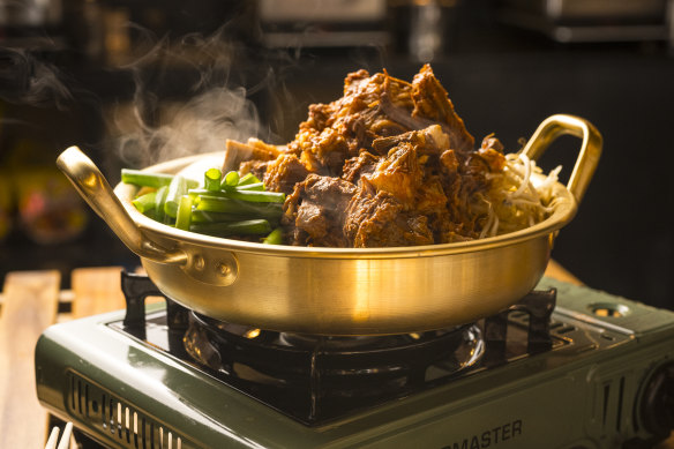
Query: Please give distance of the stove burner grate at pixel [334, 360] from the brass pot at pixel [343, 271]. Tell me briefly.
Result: Estimated: 8 cm.
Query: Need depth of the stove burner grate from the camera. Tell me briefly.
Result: About 68 cm.
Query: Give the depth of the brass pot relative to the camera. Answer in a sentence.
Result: It's about 62 cm away.
